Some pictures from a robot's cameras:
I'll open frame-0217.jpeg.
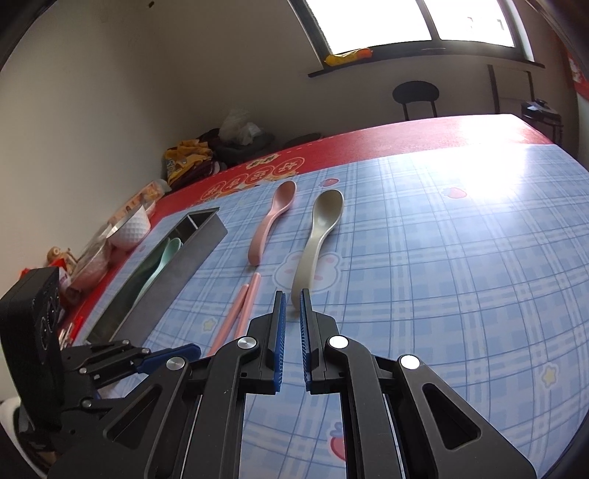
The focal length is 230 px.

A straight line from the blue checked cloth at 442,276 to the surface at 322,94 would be 1193 mm long.
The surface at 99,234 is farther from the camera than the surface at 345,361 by 540 mm.
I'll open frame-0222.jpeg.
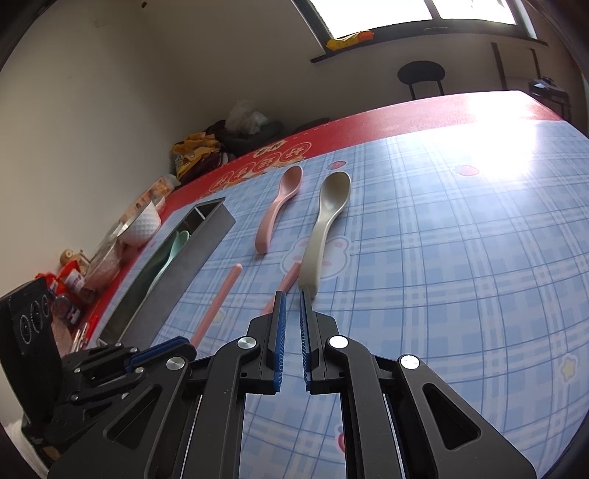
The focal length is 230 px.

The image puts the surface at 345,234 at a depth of 203 mm.
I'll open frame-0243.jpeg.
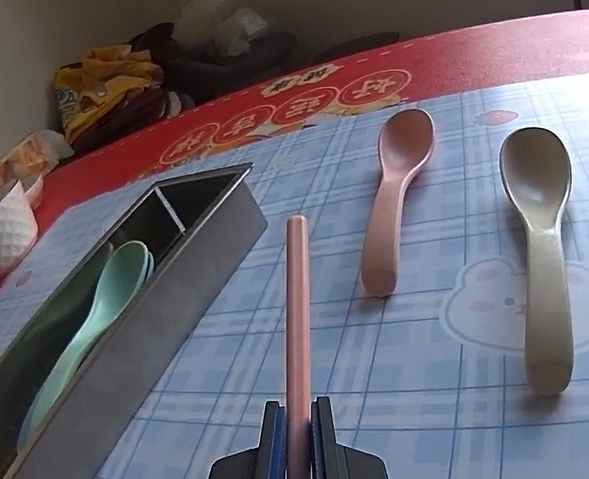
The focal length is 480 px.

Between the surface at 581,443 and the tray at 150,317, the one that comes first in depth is the surface at 581,443.
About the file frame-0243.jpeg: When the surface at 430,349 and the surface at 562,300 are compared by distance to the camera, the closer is the surface at 562,300.
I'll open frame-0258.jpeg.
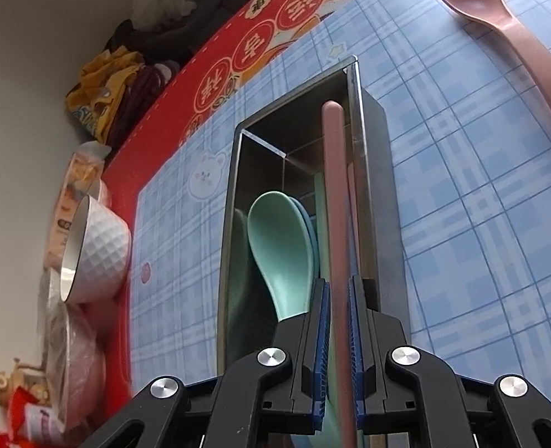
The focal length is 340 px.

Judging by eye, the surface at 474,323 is 119 mm from the camera.
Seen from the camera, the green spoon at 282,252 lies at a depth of 184 mm.
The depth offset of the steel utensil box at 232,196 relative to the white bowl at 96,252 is -173 mm.
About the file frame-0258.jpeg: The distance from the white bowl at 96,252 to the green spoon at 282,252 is 290 mm.
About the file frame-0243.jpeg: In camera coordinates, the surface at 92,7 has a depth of 1166 mm.
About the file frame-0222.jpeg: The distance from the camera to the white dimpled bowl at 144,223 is 506 mm.
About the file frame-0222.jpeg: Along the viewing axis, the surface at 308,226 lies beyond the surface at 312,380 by 173 mm.
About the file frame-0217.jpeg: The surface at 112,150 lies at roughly 741 mm from the camera.
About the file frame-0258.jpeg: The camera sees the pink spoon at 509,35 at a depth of 116 mm.
